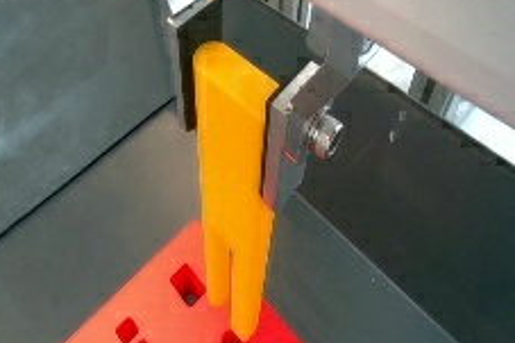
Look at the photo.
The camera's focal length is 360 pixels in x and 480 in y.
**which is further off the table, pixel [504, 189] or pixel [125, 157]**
It's pixel [504, 189].

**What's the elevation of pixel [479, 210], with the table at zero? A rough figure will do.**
It's 120 mm up.

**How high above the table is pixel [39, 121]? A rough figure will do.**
It's 53 mm up.

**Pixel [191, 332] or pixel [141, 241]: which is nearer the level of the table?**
Pixel [141, 241] is lower.

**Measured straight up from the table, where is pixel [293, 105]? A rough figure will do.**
Its height is 309 mm.

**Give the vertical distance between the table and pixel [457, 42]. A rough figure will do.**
It's 342 mm up.

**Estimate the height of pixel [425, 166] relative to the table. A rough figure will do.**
Its height is 120 mm.

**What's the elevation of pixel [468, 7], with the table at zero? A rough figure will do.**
It's 346 mm up.

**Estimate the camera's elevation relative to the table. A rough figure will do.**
The camera is at 379 mm.

